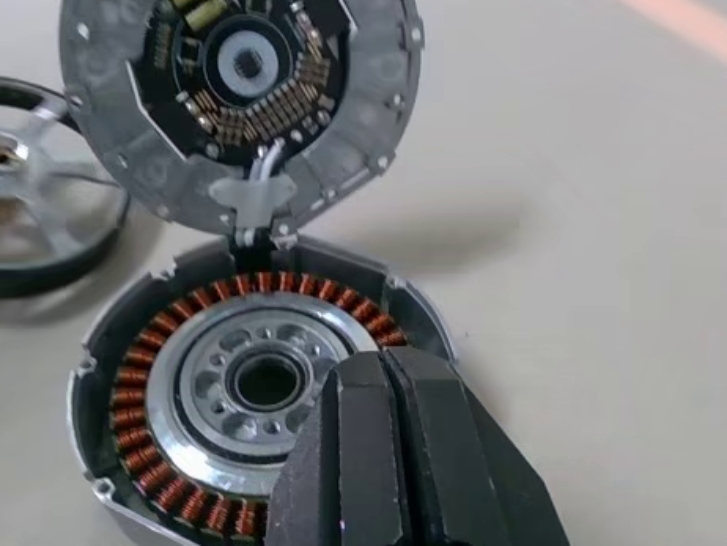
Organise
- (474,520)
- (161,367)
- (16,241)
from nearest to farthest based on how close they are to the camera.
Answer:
(474,520), (161,367), (16,241)

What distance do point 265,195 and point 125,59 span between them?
4.9 cm

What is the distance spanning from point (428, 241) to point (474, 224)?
0.066 ft

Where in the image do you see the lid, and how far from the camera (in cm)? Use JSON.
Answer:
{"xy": [239, 70], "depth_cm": 16.2}

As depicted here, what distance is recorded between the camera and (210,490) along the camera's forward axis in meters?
0.133

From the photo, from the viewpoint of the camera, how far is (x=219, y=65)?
161 mm

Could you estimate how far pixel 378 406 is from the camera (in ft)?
0.252

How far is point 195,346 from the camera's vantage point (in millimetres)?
156

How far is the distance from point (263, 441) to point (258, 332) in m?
0.031

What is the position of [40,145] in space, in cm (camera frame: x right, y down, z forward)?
(-11.1, -4.4, 20.5)

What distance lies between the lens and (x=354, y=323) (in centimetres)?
16.5

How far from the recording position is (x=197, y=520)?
128 millimetres

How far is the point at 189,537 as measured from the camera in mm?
129

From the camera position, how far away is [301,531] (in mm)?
62

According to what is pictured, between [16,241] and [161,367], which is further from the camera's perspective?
[16,241]

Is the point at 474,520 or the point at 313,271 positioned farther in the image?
the point at 313,271

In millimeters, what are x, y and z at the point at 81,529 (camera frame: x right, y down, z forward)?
(-73, 66, 151)
